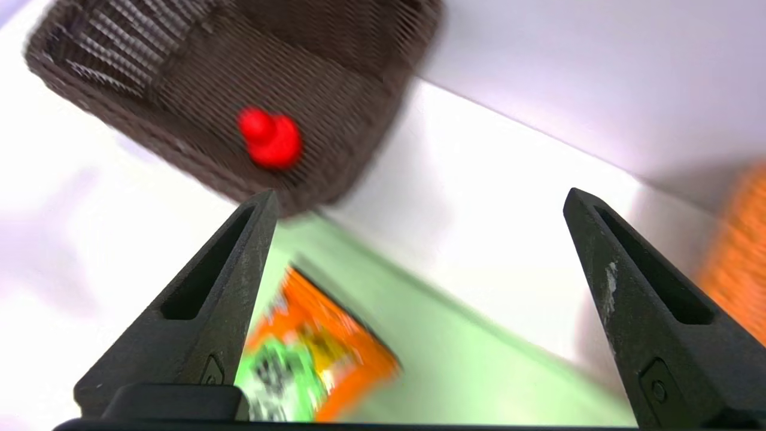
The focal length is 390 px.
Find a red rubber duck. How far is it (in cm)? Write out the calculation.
Location: (270, 130)
Edge pixels: (242, 134), (302, 148)
Size in the image = √((302 - 242)² + (148 - 134)²) = 62 px
Actual size ≈ 5.1 cm
Distance from the camera = focal length × actual size / size in the image = 390 × 5.1 / 62 = 32.1 cm
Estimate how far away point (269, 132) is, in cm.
31.6
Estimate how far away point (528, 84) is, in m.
0.299
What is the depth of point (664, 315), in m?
0.074
